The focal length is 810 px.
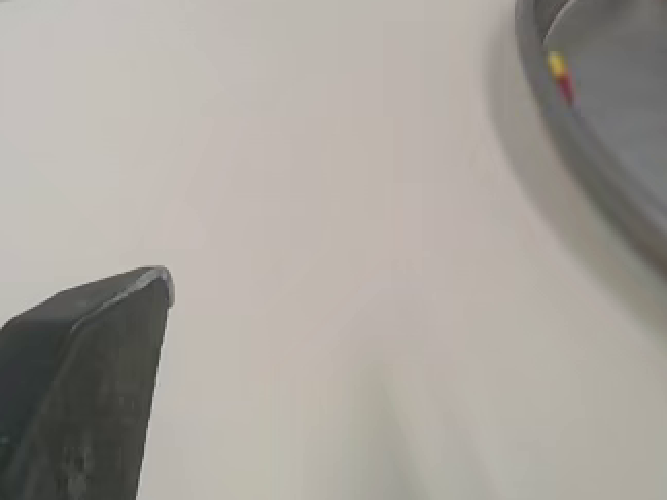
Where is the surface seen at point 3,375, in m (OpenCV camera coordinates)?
(-0.028, 0.011, 0.071)

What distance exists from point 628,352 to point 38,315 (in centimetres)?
14.5

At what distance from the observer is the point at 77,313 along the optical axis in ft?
0.264

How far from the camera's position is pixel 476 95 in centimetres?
24.8

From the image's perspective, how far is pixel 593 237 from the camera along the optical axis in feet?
0.678

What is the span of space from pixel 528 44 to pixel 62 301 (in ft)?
0.556

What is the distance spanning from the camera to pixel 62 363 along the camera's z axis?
72mm

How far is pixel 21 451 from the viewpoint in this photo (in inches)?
2.48

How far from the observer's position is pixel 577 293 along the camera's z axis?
0.650ft

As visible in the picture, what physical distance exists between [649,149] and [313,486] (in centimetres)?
13.3

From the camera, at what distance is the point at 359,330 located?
0.203m

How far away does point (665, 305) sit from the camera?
191 mm

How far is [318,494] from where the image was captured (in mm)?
180

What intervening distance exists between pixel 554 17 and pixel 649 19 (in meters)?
0.032

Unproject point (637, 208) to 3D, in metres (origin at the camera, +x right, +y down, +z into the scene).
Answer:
(0.070, -0.009, 0.181)

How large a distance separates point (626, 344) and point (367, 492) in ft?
0.227

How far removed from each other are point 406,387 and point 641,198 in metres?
0.070

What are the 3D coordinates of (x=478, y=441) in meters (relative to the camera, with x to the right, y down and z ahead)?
(0.033, 0.043, 0.181)
